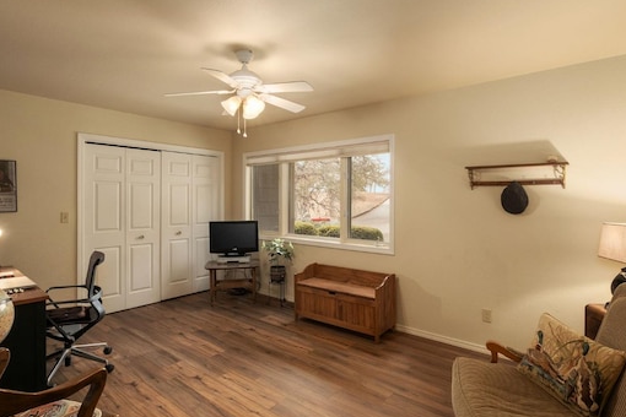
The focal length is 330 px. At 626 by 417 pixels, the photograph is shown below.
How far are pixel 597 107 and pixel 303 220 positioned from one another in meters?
3.37

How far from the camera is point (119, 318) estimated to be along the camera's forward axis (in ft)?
13.4

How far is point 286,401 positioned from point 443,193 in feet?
7.57

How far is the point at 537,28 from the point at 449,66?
0.70 meters

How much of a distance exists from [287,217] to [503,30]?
346cm

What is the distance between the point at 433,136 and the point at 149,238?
3.84 metres

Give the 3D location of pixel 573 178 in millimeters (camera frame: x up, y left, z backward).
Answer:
(247, -2118, -2588)

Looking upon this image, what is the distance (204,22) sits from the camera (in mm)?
1995

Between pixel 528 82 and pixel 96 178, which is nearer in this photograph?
pixel 528 82

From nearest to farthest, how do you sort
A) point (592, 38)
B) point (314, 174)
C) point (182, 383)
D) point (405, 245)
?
point (592, 38) → point (182, 383) → point (405, 245) → point (314, 174)

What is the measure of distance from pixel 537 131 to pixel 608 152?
0.51 m

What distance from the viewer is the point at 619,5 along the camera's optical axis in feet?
5.70

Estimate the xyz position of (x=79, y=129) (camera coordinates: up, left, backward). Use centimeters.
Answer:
(93, 270, -388)

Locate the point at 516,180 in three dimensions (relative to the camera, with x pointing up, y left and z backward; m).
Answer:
(0.25, -1.79, -2.82)

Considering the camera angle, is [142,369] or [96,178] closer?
[142,369]

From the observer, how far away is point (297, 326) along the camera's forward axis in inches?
149

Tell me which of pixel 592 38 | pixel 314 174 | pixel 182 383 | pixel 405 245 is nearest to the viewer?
pixel 592 38

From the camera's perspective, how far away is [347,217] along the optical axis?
412 centimetres

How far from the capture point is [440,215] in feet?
10.8

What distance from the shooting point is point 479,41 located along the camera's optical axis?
2179mm

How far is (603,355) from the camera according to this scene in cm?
155

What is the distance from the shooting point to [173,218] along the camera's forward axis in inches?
189

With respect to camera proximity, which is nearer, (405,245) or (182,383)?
(182,383)
